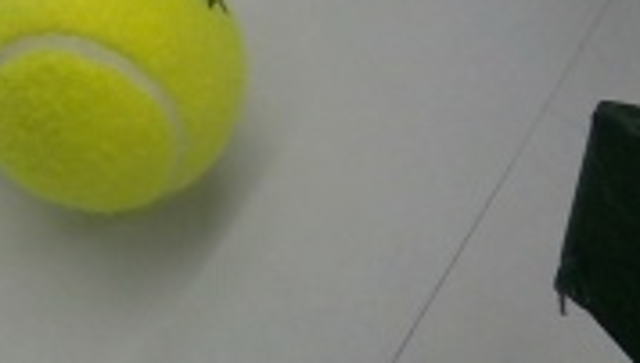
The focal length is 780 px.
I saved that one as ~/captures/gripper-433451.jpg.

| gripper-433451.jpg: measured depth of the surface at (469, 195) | 9.0 inches |
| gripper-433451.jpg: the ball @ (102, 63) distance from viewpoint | 5.9 inches |
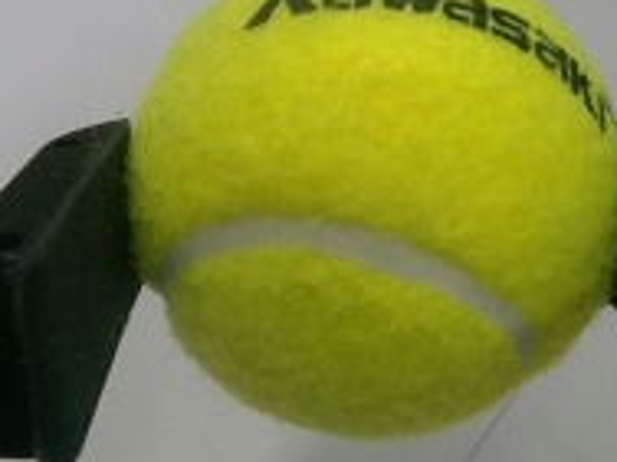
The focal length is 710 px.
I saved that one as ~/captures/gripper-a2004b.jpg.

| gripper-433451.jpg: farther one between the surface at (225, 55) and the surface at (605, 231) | the surface at (225, 55) |
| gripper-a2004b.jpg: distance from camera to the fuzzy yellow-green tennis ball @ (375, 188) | 3.2 inches |
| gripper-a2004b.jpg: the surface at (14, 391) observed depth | 3.2 inches |
